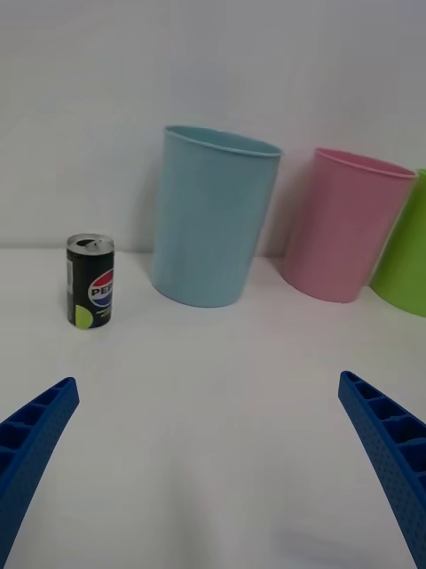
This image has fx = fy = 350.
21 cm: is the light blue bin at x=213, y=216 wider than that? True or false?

False

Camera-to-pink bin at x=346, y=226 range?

53.4 cm

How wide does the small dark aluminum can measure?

5.0 cm

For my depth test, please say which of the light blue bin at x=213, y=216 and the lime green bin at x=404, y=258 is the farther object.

The lime green bin

